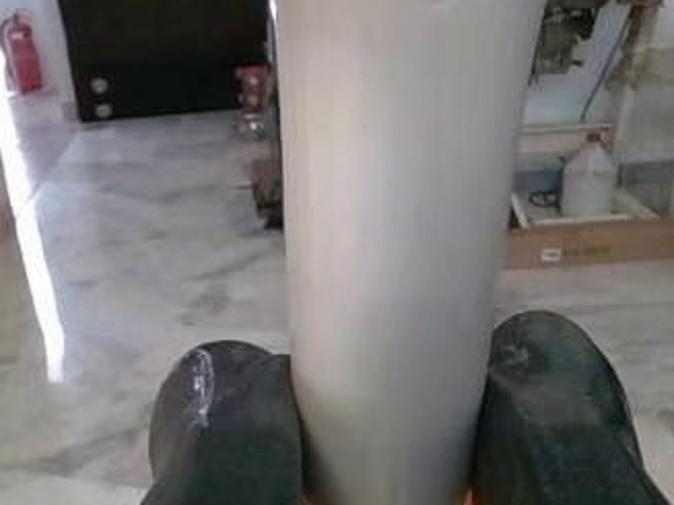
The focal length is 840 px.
Q: How far does the handle at (386, 256) lie from the point of view of this shot? Round it.
A: around 8 cm
Q: Find the real distance, not the image one, between the surface at (405, 180) and the surface at (299, 324). Round it.
A: around 2 cm
Q: What is the depth value of the surface at (334, 357)? Round it.
A: around 8 cm
Q: How far is the surface at (324, 343) from where the picture was taken? Round it.
A: around 8 cm
Q: Depth estimate for the surface at (433, 79), please. Round it.
A: around 7 cm
Q: Work out how far the surface at (405, 180) is from the camera's viewpoint. Round it.
A: around 7 cm
Q: How far from the surface at (314, 481) is the surface at (363, 310)? Round it.
A: around 2 cm
Q: So is the surface at (299, 324) further from the camera than 20 cm, would you say?
A: no
